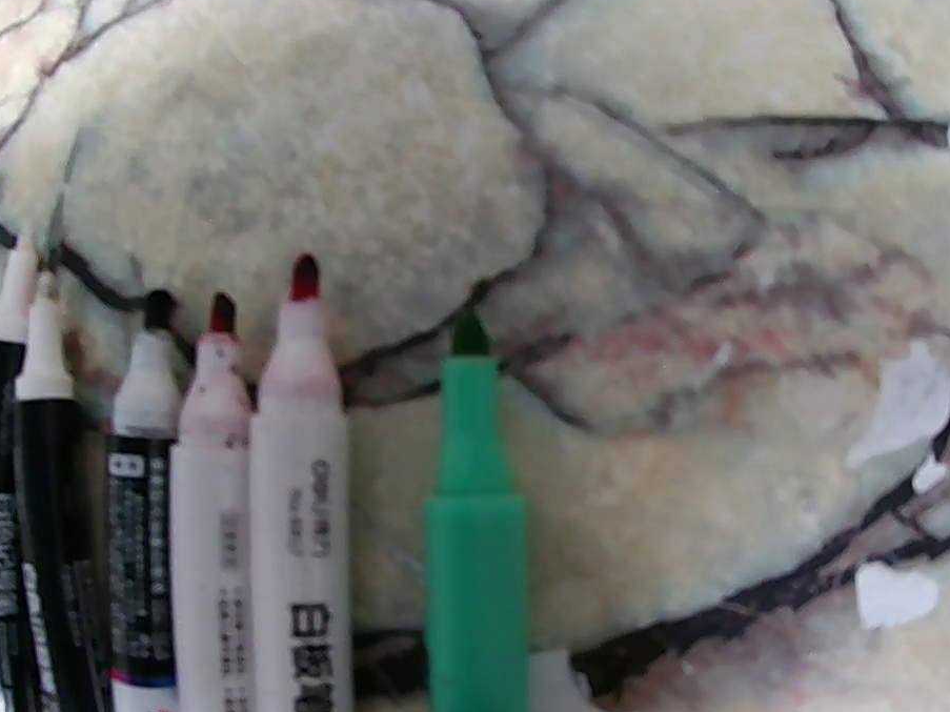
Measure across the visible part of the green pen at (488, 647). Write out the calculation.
True span ~ 1.4 cm
Endpoints: (426, 649), (527, 647)
Span in the image = sqrt((527 - 426)**2 + (649 - 647)**2) = 101 px
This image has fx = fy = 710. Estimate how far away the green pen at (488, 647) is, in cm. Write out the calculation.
Distance from the camera = focal length * true span / span in the image = 710 * 1.4 / 101 = 9.8 cm
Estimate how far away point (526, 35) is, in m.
0.11
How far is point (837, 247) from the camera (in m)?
0.10
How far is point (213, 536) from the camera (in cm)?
10.1
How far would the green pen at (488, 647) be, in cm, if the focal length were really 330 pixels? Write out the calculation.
Distance from the camera = focal length * true span / span in the image = 330 * 1.4 / 101 = 4.6 cm
